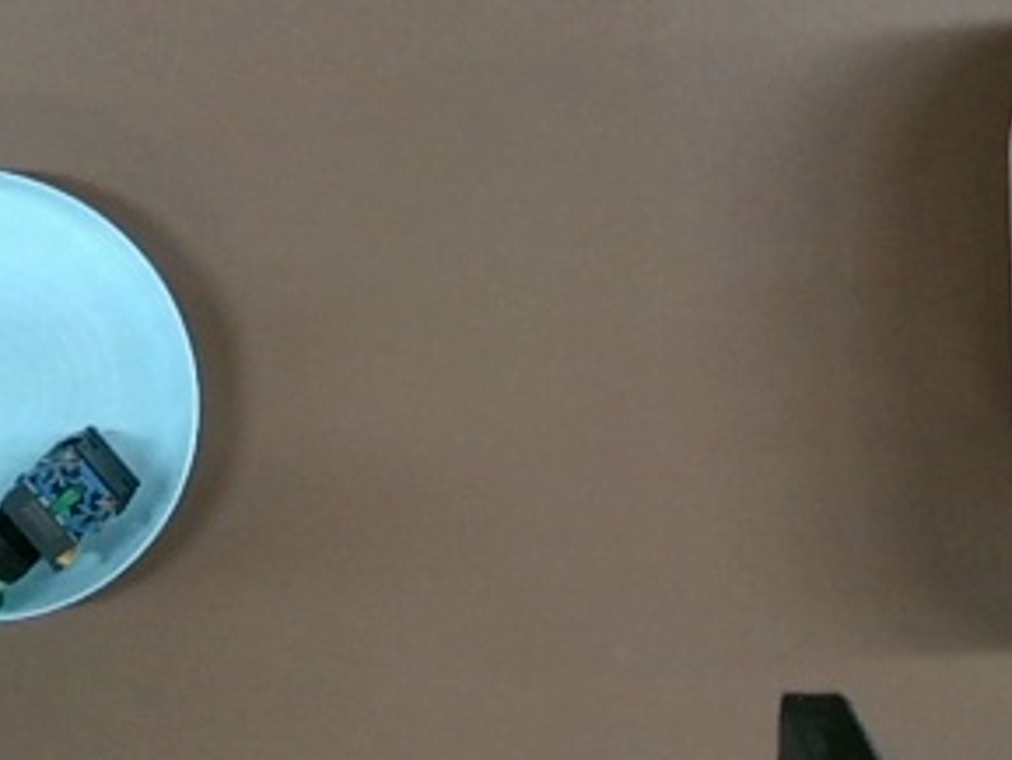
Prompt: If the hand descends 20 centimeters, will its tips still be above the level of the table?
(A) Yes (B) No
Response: A

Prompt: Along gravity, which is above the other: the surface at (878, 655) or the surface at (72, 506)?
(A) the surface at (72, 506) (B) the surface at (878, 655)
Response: A

